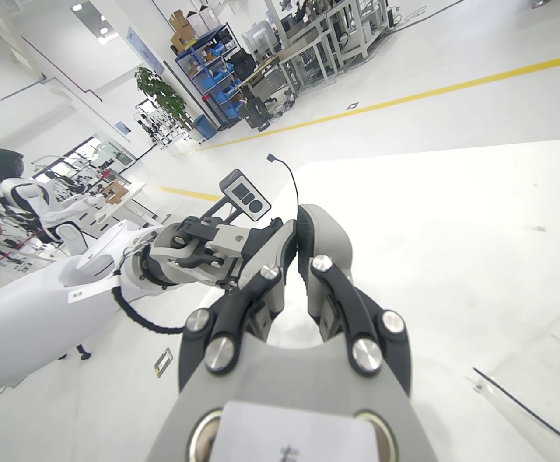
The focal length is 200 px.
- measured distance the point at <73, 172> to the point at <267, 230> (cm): 688
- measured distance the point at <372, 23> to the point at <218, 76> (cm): 316
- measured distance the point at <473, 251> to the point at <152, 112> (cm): 707
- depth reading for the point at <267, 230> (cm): 16
